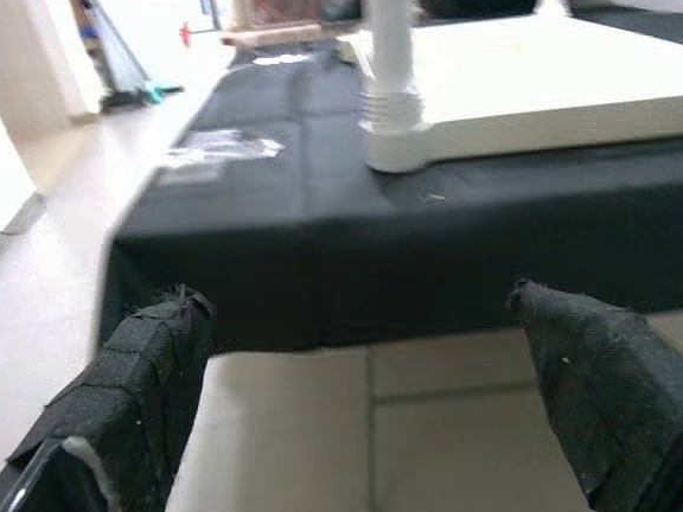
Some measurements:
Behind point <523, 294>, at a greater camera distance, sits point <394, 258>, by eleven inches.
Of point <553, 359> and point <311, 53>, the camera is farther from point <311, 53>.
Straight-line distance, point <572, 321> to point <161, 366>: three inches.
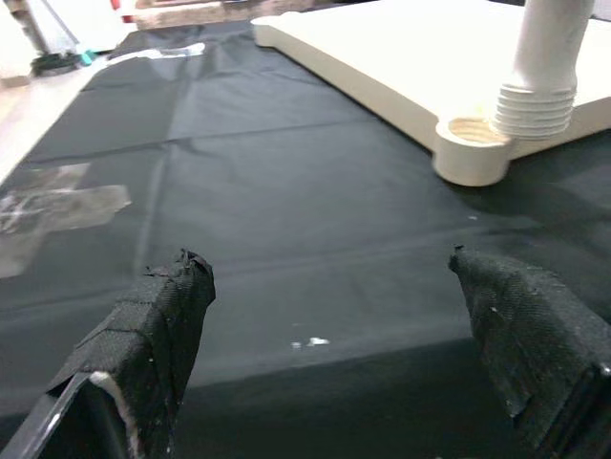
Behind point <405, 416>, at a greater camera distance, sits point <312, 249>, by three inches.
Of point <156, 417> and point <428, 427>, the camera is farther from point <428, 427>.
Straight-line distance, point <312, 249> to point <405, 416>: four inches.
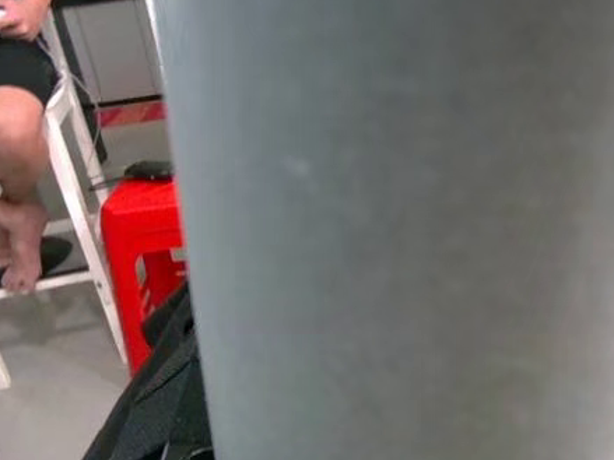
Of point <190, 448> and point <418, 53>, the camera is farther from point <190, 448>.
